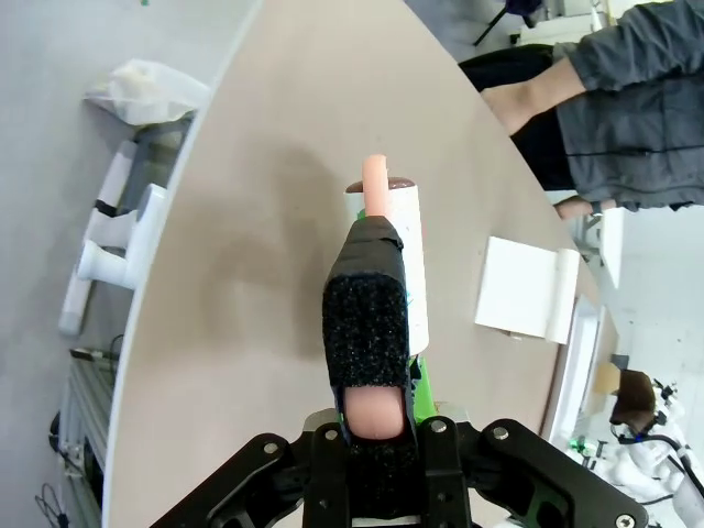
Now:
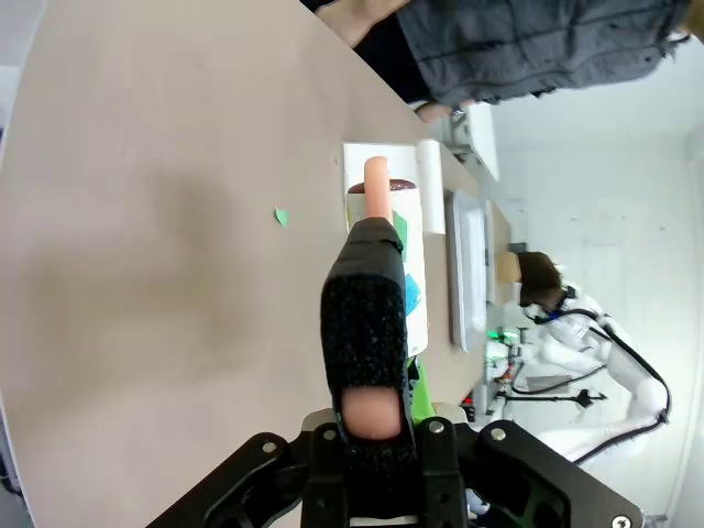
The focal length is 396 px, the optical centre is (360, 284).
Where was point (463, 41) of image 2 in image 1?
[614, 143]
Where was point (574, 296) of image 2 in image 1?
[663, 422]
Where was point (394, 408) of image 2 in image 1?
moved
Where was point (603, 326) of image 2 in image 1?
[681, 457]
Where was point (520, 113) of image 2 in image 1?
[651, 223]
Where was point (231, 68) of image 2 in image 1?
[402, 140]
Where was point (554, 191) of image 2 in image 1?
[668, 308]
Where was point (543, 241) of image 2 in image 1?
[648, 361]
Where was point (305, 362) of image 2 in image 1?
hidden
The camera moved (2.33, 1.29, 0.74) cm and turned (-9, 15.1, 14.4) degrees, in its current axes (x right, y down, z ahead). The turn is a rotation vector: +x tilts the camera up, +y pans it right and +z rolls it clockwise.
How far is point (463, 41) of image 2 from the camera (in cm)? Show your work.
In image 1: (614, 143)
Lens distortion: too large to triangulate
Estimated depth ≈ 59.4 cm
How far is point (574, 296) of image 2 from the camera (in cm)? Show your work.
In image 1: (663, 422)
Lens distortion: too large to triangulate
Estimated depth ≈ 112.6 cm
